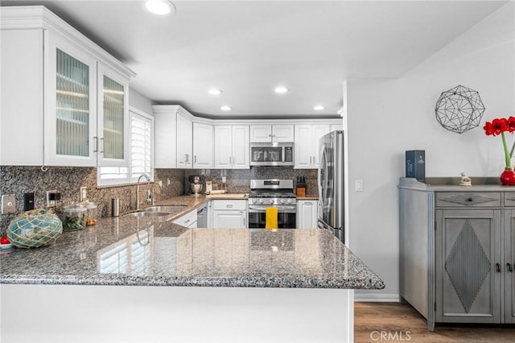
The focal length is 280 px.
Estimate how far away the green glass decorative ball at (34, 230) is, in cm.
141.3
